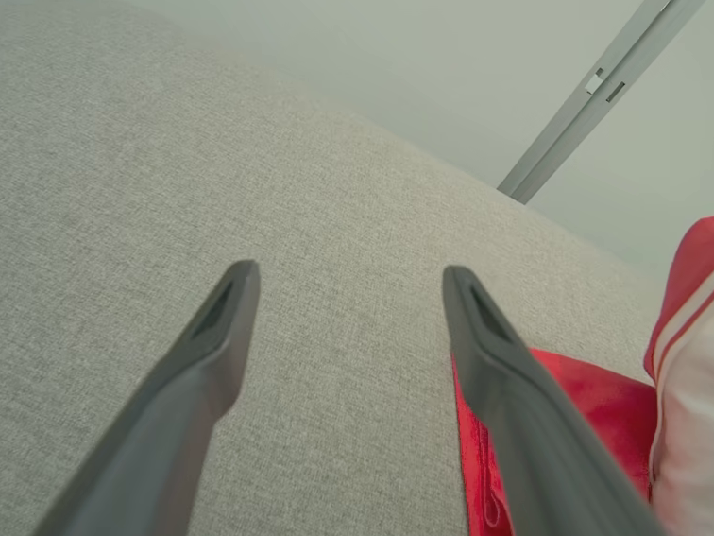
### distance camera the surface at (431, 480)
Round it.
21 cm

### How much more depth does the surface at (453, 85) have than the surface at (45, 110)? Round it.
46 cm

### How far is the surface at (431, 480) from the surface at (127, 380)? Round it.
14 cm

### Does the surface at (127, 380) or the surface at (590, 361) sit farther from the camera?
the surface at (590, 361)

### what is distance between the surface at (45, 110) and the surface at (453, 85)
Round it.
59 cm

